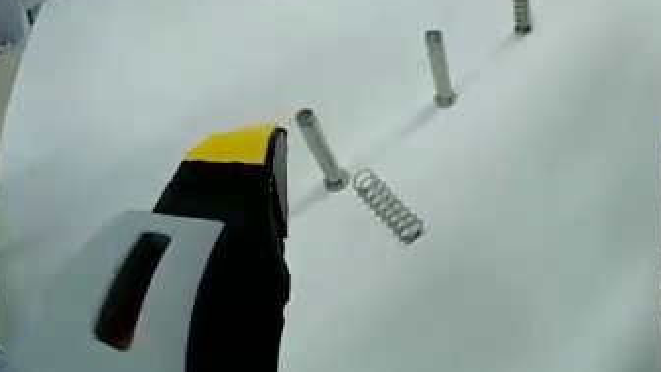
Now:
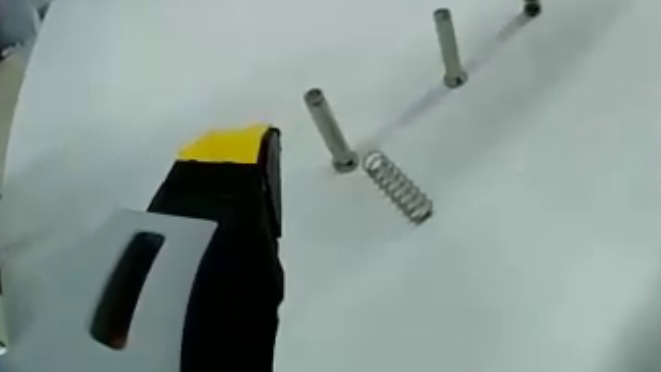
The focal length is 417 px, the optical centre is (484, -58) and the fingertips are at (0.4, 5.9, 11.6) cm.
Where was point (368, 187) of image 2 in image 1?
[359, 206]
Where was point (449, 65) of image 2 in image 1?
[440, 86]
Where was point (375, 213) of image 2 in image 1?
[366, 232]
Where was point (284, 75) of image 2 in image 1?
[275, 89]
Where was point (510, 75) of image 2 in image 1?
[501, 95]
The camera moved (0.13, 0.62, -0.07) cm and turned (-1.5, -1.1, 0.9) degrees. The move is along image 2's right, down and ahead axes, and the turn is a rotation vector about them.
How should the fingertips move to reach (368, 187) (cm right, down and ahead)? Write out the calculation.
In image 1: (359, 206)
Lens distortion: too large to triangulate
Depth ≈ 20.2 cm
Right of the camera ≈ -6.6 cm
Down from the camera ≈ 14.0 cm
From the fingertips = (right, down, depth) − fingertips = (-6.6, 14.0, 20.2) − (0.4, 5.9, 11.6) = (-7.0, 8.1, 8.6) cm
Would the fingertips close on that exact spot? no
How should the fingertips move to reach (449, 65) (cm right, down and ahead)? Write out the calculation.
In image 1: (440, 86)
Lens distortion: small
Corrected for the turn = (440, 86) rotated by (1.5, 1.1, -0.9) degrees = (451, 74)
Parallax in y = 74 − 65 = 9 px, too small to triangulate
Depth ≈ 28.0 cm
Right of the camera ≈ -2.4 cm
Down from the camera ≈ 8.6 cm
From the fingertips = (right, down, depth) − fingertips = (-2.4, 8.6, 28.0) − (0.4, 5.9, 11.6) = (-2.8, 2.7, 16.4) cm
Would the fingertips close on that exact spot? no
